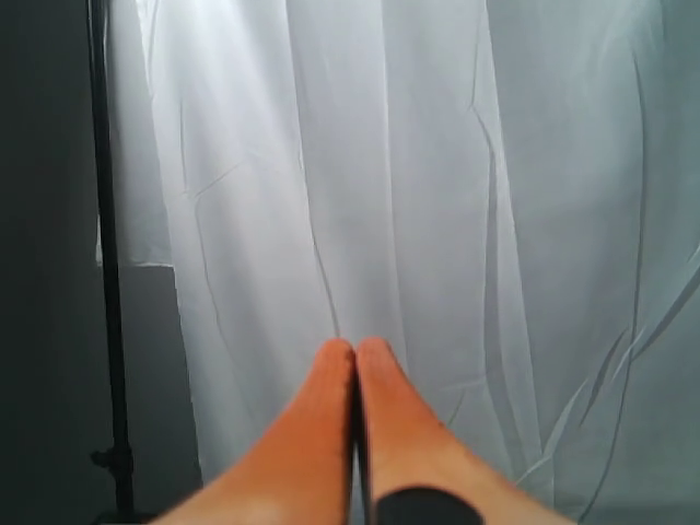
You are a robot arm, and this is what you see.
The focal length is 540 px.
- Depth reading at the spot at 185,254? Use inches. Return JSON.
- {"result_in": 27.5}
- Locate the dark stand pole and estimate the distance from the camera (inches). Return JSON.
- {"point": [111, 276], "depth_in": 28.1}
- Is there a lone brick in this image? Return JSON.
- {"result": false}
